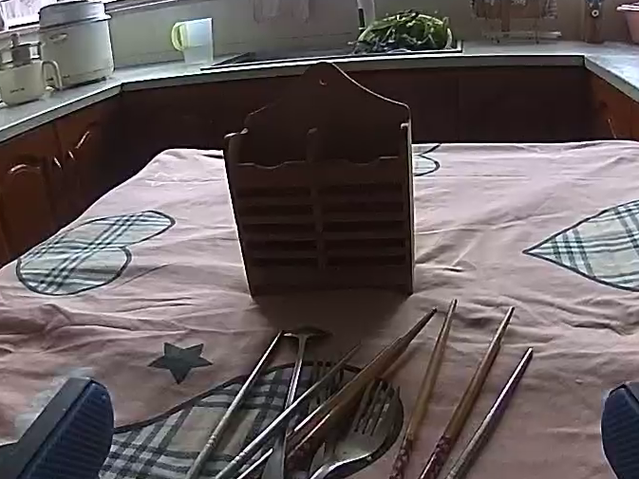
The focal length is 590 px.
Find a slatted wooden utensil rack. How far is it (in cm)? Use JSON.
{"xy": [319, 168], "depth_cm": 45.4}
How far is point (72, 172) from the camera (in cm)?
155.1
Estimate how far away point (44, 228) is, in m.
1.428
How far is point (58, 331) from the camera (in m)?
0.444
